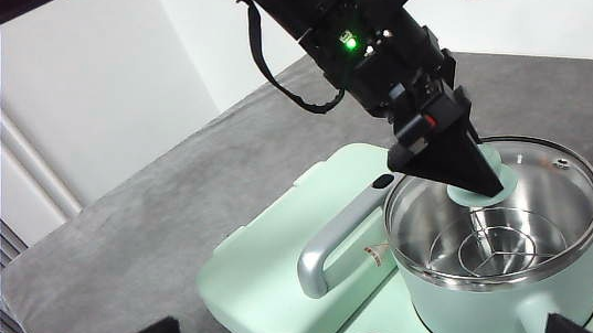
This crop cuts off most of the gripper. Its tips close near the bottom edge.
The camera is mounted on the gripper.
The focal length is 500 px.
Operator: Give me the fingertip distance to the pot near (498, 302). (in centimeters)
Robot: 22.4 cm.
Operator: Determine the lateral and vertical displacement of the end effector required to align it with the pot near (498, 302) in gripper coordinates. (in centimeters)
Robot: Right: 8.9 cm, down: 10.1 cm.
